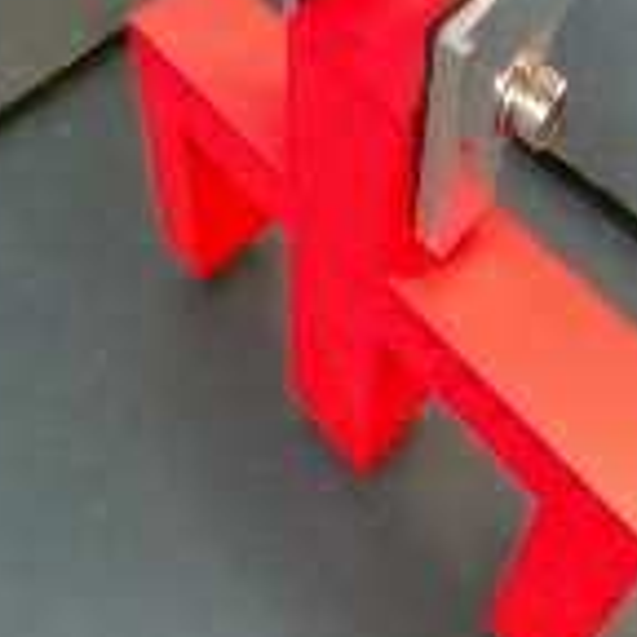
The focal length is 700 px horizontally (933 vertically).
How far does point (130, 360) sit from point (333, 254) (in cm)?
9.2

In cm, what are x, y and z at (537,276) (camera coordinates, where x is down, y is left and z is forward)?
(-0.7, -4.9, 15.3)

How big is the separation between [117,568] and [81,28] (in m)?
0.174

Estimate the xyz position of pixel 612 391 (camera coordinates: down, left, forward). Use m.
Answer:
(0.011, -0.060, 0.139)

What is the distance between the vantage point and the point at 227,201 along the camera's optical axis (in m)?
0.231

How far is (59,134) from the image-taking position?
0.274 meters

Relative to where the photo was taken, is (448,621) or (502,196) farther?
(502,196)

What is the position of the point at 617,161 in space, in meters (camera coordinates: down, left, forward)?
(-0.043, -0.110, 0.249)

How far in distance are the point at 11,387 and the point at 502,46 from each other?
0.175 metres

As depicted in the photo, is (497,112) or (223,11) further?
(223,11)

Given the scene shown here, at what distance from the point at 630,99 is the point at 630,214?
1.26 inches

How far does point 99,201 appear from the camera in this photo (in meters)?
0.257

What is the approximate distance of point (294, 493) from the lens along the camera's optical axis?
0.668 ft

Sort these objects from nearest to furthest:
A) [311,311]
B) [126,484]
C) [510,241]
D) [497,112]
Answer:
[497,112] < [510,241] < [311,311] < [126,484]

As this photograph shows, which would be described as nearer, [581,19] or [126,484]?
[126,484]

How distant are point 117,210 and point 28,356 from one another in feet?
0.173

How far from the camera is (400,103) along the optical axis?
0.411 ft

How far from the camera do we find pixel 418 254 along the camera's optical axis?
0.153m

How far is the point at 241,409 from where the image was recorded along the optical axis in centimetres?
21.6

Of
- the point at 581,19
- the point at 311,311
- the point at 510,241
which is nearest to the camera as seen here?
the point at 510,241

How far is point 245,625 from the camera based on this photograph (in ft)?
0.611

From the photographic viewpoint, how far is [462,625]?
18.6cm
